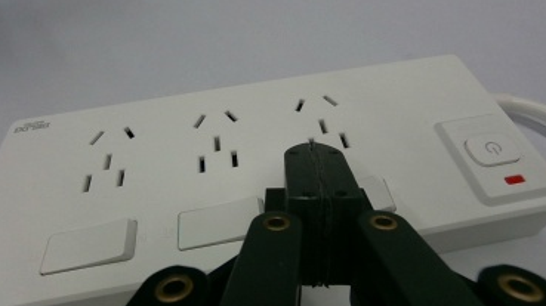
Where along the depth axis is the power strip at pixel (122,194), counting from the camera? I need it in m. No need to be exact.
Approximately 0.12 metres

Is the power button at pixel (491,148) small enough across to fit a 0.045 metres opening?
Yes

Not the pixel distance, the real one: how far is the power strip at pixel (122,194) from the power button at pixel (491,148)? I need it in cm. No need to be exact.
Approximately 14 centimetres

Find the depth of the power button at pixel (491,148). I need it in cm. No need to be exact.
Approximately 12 centimetres

